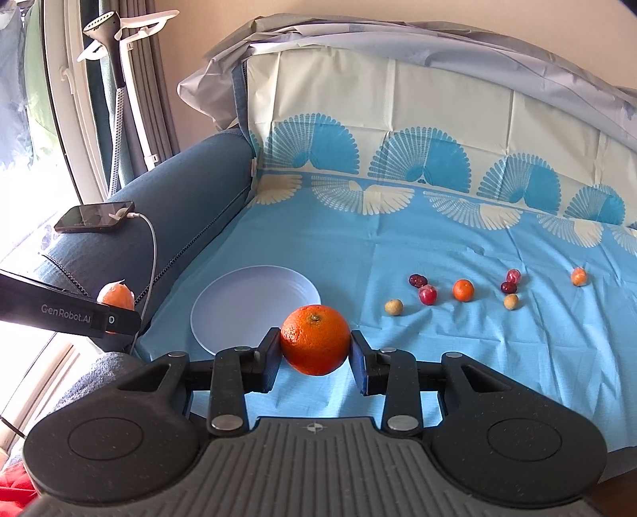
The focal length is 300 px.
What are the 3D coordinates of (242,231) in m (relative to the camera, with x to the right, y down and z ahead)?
(-0.163, -0.078, 0.639)

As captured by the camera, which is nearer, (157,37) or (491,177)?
(491,177)

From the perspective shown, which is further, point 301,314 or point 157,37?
point 157,37

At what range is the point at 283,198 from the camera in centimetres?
77.0

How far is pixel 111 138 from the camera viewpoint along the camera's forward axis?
792 mm

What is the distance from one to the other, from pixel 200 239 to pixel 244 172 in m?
0.254

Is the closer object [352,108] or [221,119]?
[352,108]

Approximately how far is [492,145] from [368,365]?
2.561 ft

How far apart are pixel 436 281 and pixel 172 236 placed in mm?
488

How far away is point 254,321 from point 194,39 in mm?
1056

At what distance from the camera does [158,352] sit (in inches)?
14.78

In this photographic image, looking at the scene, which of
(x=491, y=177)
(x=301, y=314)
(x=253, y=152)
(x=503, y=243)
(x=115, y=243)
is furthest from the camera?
(x=253, y=152)

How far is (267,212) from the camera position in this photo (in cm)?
71.4

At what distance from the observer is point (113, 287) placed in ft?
0.660

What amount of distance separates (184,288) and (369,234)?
1.256 feet

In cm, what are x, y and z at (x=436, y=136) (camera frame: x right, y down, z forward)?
(30.9, -33.4, 67.0)

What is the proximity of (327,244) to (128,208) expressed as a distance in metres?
0.386

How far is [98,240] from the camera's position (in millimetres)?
378

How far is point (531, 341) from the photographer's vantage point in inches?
14.53

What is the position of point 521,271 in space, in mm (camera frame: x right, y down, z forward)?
(411, 10, 496)

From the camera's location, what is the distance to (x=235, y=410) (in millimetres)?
63

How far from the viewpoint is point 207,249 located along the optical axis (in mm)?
601

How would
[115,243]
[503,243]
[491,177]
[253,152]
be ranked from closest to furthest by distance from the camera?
[115,243]
[503,243]
[491,177]
[253,152]
